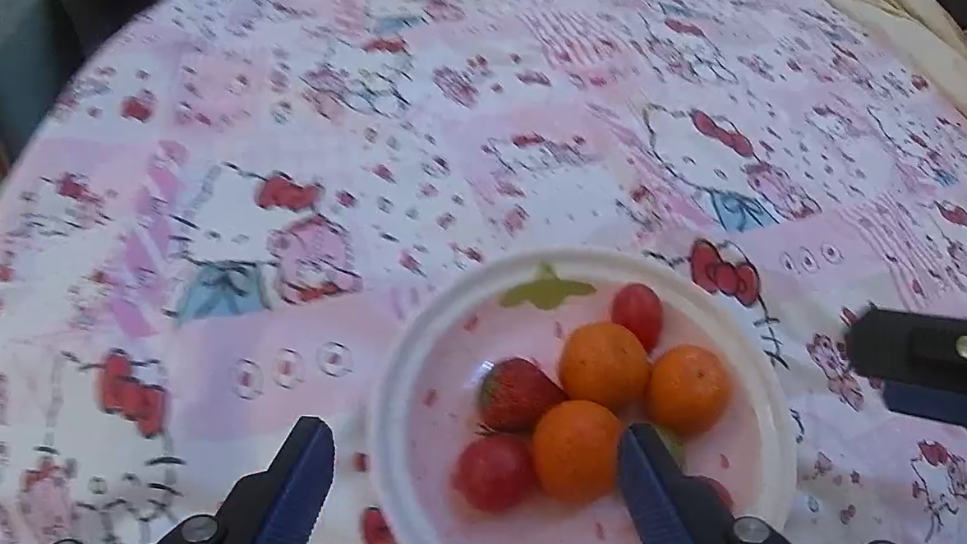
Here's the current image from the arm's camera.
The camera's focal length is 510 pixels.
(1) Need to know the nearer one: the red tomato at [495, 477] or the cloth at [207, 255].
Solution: The red tomato.
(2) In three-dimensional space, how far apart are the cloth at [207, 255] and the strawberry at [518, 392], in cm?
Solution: 18.4cm.
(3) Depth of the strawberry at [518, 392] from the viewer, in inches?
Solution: 8.3in.
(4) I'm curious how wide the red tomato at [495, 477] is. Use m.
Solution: 0.034m.
